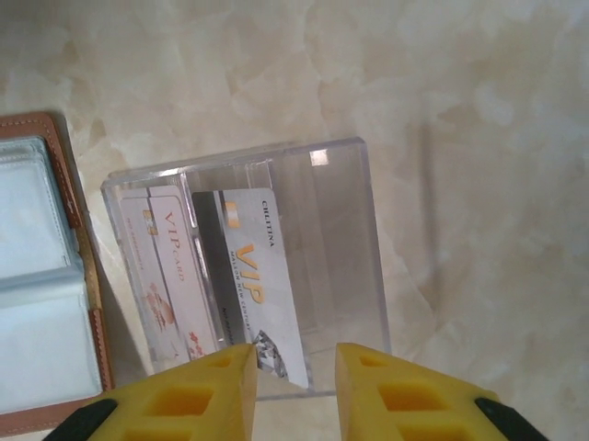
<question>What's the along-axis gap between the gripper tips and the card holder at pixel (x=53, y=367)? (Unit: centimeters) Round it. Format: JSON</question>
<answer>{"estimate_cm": 7}</answer>
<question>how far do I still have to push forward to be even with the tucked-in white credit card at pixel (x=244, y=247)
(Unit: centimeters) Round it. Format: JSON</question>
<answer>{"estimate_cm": 6}</answer>
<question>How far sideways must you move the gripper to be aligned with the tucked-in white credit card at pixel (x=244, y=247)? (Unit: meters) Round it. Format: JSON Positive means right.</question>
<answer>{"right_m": -0.02}</answer>
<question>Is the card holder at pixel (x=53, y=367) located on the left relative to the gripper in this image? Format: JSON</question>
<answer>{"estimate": true}</answer>
